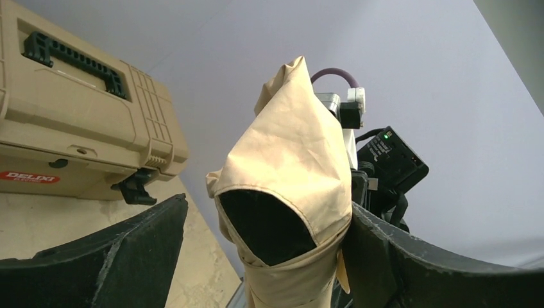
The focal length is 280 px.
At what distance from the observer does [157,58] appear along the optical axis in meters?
0.853

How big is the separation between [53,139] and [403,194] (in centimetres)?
44.9

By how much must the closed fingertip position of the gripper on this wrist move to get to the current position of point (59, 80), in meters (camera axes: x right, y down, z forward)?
(-0.300, -0.132, 0.239)

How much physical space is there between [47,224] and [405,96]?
0.822 m

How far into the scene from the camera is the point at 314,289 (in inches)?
4.86

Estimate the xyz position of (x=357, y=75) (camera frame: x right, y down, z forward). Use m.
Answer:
(0.217, -0.216, 0.735)

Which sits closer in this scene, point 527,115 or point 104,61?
point 104,61

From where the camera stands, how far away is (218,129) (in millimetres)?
846

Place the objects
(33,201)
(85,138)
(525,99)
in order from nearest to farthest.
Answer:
(85,138) → (33,201) → (525,99)

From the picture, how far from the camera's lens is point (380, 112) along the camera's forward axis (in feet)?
2.400

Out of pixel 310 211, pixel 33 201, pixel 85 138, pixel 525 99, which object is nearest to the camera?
pixel 310 211

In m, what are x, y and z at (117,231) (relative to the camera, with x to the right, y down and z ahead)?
(-0.053, 0.025, 0.091)

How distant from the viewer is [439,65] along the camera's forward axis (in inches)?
26.91

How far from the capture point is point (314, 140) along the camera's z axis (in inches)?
4.73

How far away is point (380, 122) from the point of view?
2.411 ft

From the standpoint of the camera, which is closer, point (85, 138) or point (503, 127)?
point (85, 138)

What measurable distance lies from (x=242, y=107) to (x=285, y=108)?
70.8cm

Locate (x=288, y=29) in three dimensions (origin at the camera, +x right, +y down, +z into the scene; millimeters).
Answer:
(33, -352, 759)

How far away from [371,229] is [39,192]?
596 mm

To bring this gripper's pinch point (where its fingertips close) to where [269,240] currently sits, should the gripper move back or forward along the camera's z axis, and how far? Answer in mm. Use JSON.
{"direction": "back", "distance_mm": 43}

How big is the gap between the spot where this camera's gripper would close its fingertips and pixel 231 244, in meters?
0.791

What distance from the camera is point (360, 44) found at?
72.2 cm

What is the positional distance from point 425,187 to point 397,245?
0.743 m

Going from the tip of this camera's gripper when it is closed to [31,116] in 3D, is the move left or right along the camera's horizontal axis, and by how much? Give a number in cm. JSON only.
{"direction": "left", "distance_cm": 29.4}

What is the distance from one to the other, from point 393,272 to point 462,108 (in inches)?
29.95

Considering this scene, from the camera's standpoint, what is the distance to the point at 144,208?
0.690m

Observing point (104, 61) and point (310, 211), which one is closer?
point (310, 211)
